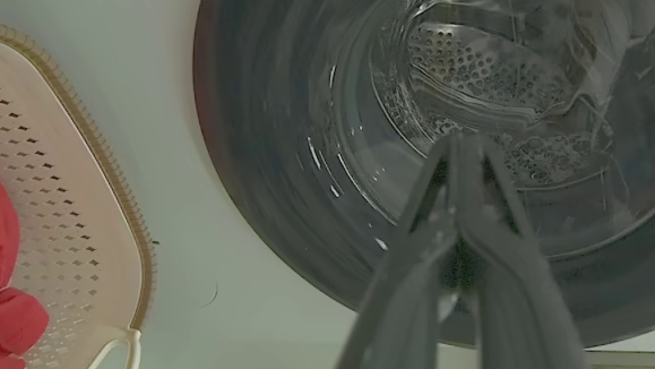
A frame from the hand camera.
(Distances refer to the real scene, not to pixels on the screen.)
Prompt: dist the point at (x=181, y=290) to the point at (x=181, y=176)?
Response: 0.176 metres

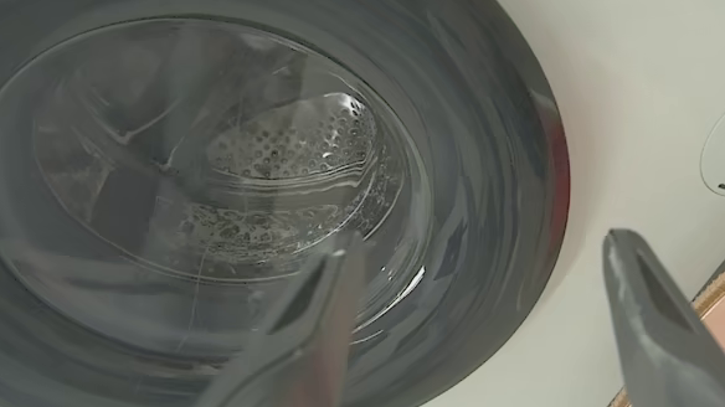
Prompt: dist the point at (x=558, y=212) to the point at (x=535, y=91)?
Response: 0.105 metres

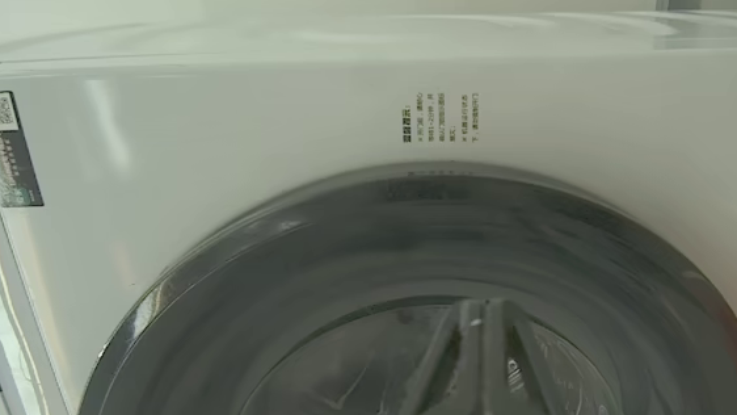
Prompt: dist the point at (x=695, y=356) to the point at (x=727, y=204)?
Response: 0.111 metres

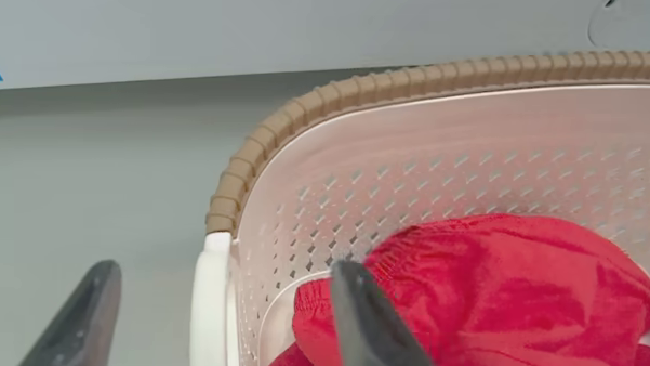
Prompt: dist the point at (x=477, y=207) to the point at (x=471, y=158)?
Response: 0.034 metres

